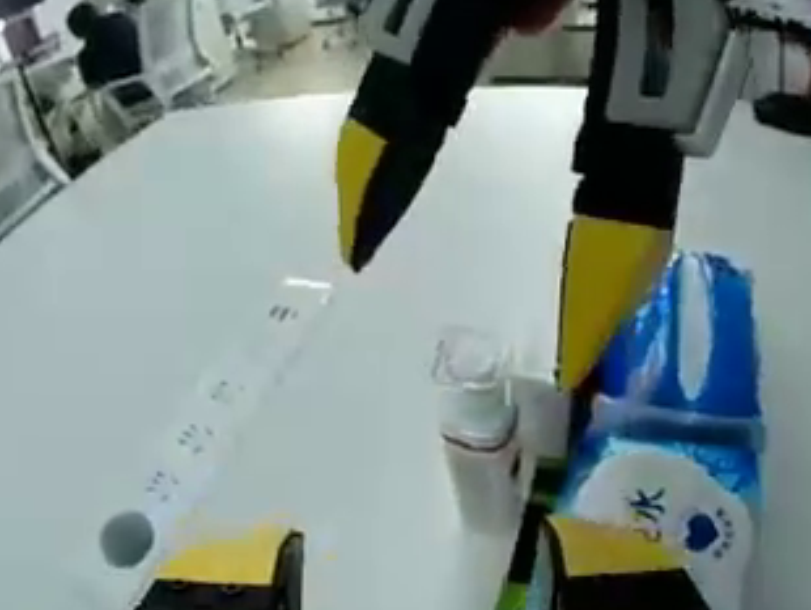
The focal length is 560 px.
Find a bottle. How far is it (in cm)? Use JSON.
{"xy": [474, 401], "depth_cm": 20.3}
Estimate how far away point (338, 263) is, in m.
0.470
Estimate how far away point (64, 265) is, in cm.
57.8
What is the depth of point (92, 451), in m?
0.348
